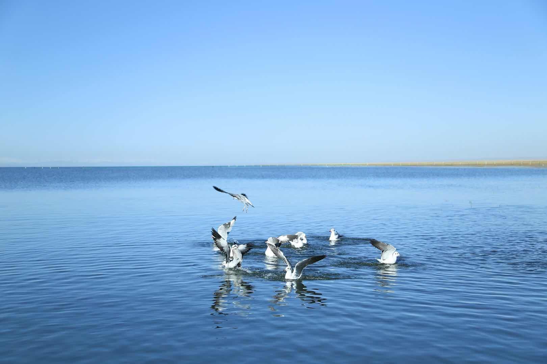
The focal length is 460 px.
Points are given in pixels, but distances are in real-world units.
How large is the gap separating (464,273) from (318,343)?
872 cm

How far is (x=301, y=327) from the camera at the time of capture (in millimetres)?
11805

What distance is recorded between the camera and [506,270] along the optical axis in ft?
57.0

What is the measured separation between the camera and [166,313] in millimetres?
12812

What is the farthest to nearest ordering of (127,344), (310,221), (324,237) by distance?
(310,221) → (324,237) → (127,344)

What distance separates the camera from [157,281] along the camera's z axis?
16281 mm

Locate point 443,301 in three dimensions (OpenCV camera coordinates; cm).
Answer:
(501, 353, 1357)

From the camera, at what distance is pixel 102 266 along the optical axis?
61.0 feet

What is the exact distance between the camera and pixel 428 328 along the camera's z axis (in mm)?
11430

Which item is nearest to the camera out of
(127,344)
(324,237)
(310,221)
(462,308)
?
(127,344)

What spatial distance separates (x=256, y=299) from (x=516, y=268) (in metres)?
10.4

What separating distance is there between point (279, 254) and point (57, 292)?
7.57m

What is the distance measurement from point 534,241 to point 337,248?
10.1 metres

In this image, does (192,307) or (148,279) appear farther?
(148,279)

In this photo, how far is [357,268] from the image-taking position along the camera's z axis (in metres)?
18.7

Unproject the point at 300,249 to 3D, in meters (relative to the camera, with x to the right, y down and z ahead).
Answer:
(1.35, 3.40, 23.12)

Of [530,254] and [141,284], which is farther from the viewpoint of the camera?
[530,254]

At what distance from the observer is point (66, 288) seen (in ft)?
50.1

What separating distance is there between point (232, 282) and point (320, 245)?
8.33m

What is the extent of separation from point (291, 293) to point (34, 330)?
7514 millimetres

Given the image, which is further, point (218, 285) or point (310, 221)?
point (310, 221)

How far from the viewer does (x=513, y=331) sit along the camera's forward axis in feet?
36.7

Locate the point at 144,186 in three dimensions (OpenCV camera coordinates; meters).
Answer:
(-22.11, 0.78, 79.12)
